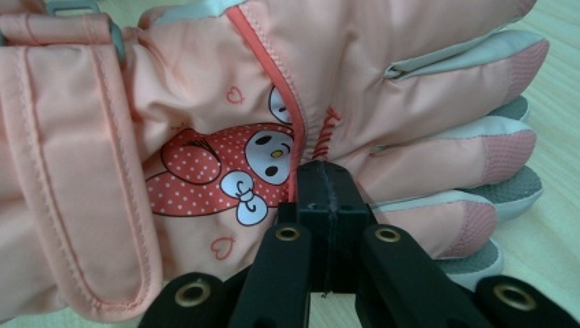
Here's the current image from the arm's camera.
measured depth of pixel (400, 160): 9.3 centimetres
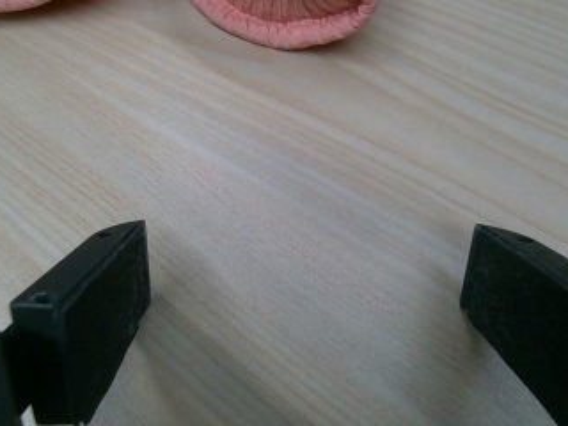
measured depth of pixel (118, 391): 9.0 centimetres
